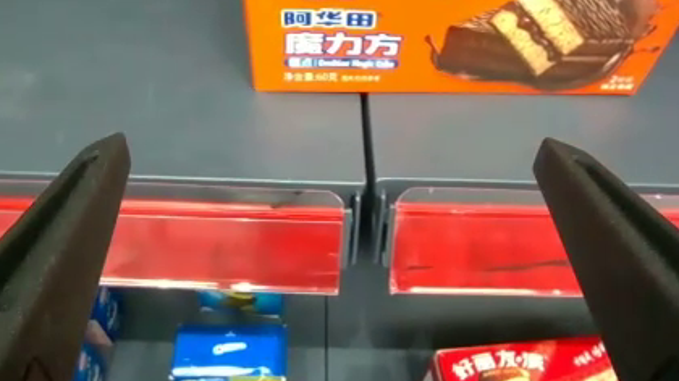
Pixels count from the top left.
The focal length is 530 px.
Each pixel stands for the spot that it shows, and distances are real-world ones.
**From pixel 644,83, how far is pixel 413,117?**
0.116 metres

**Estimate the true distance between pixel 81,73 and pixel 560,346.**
0.465 metres

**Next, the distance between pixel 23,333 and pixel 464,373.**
0.473 metres

